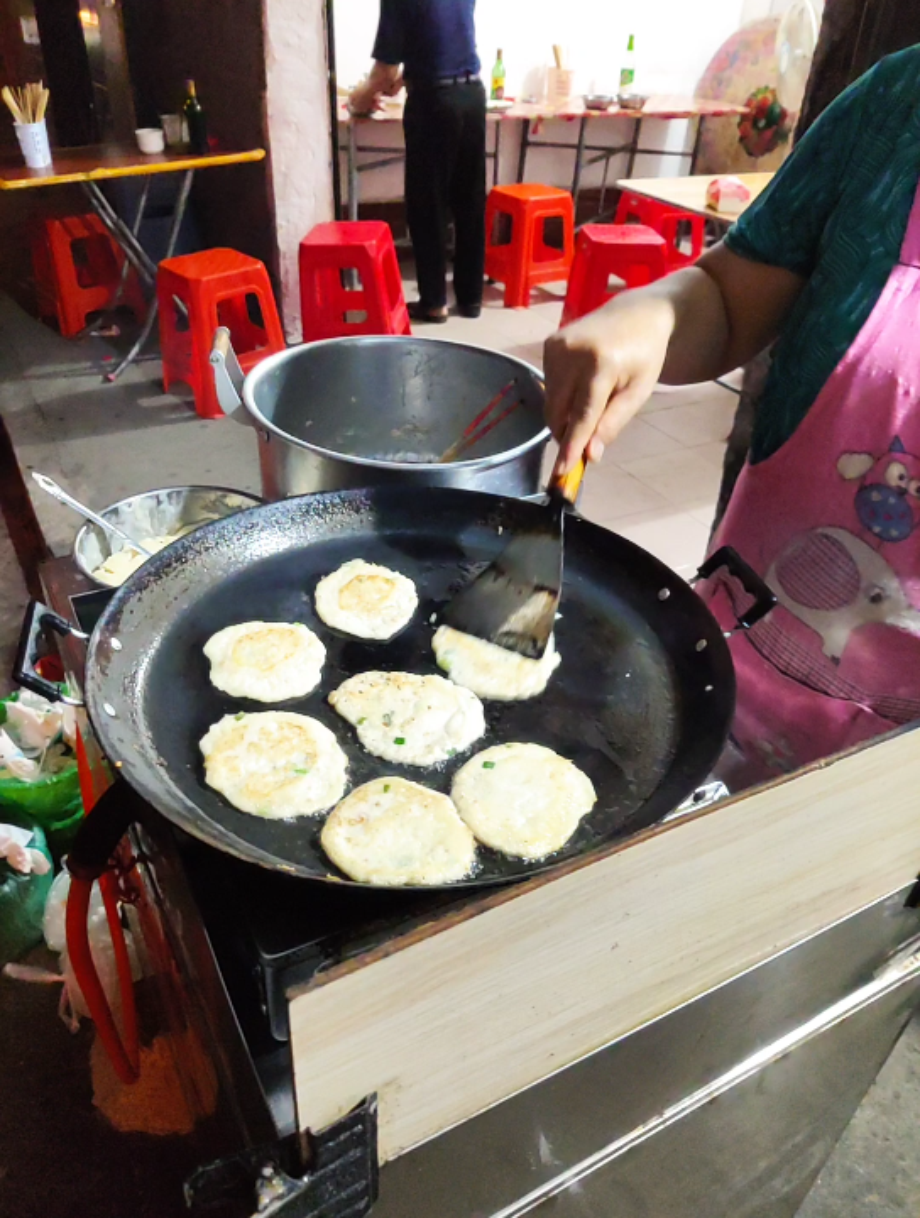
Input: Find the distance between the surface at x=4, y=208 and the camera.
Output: roughly 4.63 meters
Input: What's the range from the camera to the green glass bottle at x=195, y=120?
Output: roughly 3.51 meters
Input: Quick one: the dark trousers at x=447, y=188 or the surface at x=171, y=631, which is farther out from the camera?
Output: the dark trousers at x=447, y=188
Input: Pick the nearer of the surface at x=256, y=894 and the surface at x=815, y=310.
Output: the surface at x=256, y=894
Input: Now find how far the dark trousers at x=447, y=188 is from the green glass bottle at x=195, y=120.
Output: roughly 1.01 meters
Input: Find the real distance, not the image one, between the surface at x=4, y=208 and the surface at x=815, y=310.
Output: roughly 4.21 meters
